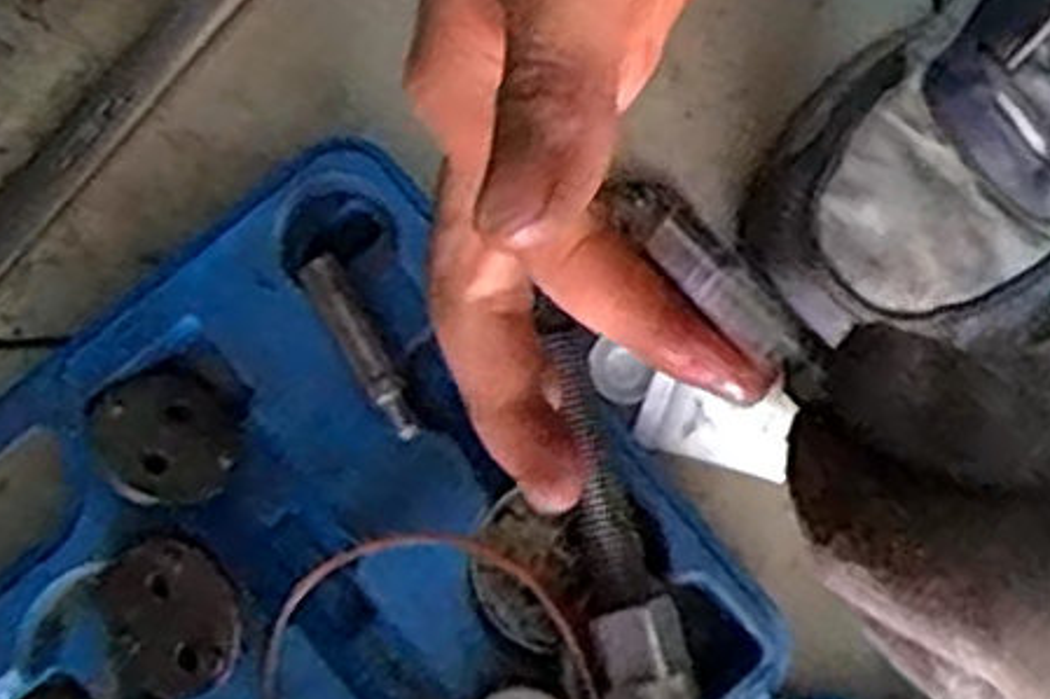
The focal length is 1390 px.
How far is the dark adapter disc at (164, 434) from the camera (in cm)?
37.7
